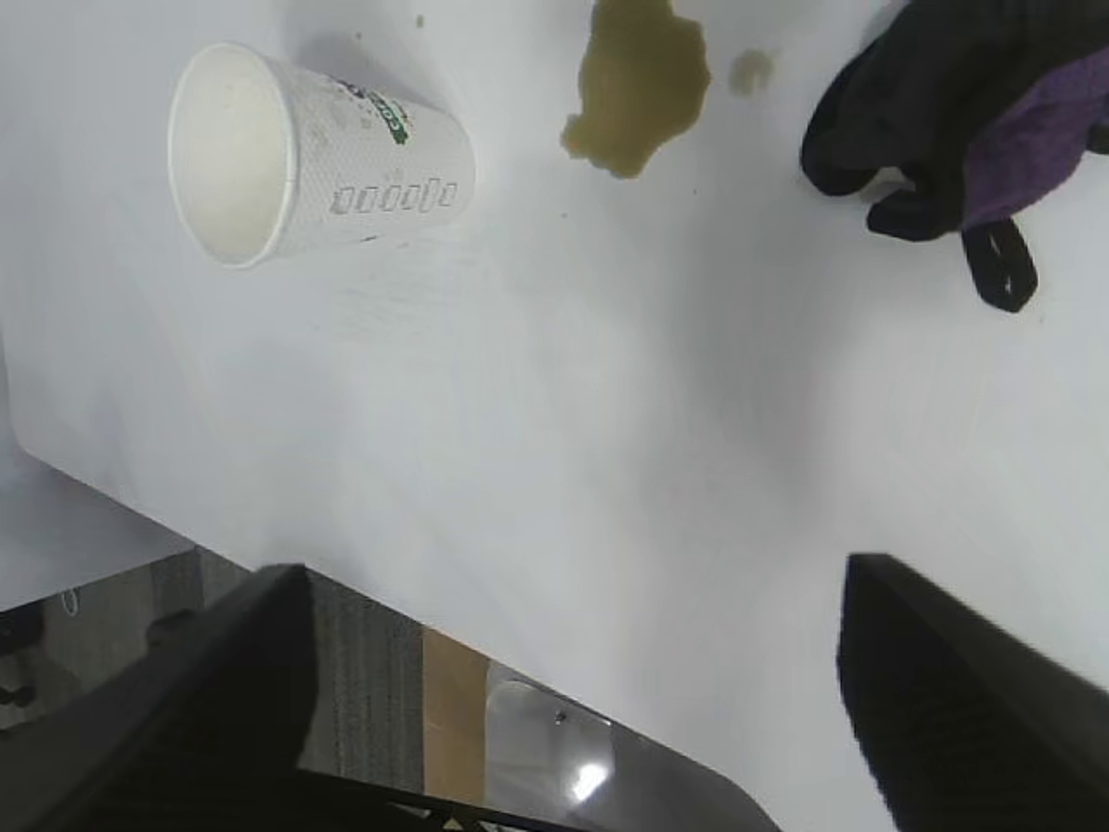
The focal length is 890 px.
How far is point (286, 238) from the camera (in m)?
0.346
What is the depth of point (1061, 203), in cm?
28.5
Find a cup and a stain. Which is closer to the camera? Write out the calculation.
Cup: pixel (295, 160), depth: about 32.9 cm
Stain: pixel (645, 77), depth: about 36.7 cm
Compare the depths: 32.9 < 36.7
Answer: cup
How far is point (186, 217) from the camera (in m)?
0.370
